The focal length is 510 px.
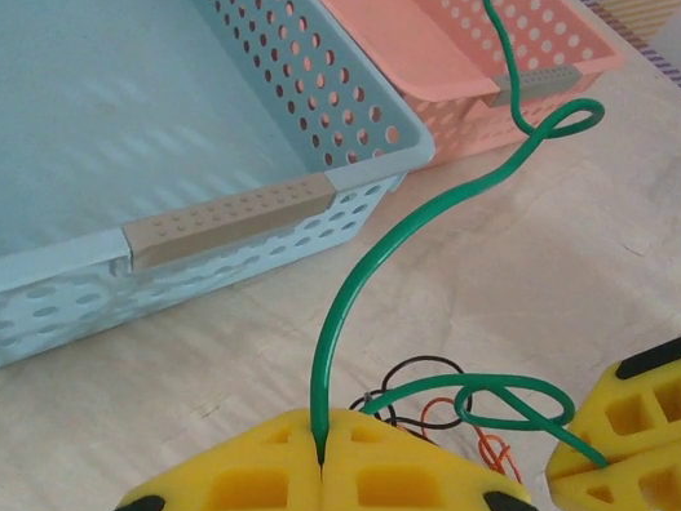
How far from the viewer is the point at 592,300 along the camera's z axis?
32.9 cm

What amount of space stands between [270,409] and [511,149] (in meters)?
0.279

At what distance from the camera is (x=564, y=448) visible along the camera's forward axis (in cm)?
14.6

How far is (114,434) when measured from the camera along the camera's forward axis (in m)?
0.199

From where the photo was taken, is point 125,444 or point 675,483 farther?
point 125,444

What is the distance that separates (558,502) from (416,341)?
129 millimetres

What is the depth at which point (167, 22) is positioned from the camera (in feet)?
1.131

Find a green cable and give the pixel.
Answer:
(344,300)

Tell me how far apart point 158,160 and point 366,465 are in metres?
0.245

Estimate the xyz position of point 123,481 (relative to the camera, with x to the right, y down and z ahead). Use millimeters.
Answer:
(-83, 87, 191)

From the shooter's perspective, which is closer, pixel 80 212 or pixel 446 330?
pixel 80 212

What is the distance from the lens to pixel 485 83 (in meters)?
0.274

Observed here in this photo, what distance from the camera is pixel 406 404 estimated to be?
24.7cm

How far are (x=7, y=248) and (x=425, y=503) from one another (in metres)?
0.223

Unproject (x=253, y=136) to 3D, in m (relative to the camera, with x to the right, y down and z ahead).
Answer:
(-0.054, -0.074, 0.311)

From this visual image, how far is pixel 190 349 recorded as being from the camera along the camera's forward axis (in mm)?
228

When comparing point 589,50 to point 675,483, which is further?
point 589,50

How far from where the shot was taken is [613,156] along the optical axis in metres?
0.434
